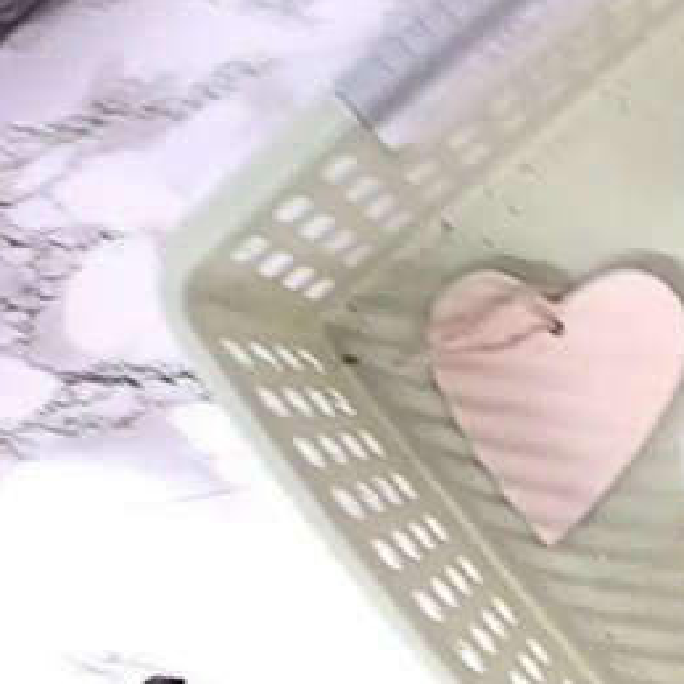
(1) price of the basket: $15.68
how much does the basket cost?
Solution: $15.68
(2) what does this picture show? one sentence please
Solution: a pale green plastic basket with holes in its sides sits on a white marble-patterned surface, with a pale pink heart lying inside it.
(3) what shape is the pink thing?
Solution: a heart
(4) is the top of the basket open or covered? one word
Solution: open
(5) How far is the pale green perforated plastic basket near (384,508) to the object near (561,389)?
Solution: 6.4 cm
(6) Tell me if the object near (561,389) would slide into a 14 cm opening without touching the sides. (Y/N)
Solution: Y
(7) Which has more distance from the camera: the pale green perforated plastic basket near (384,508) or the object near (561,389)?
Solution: The object near (561,389)
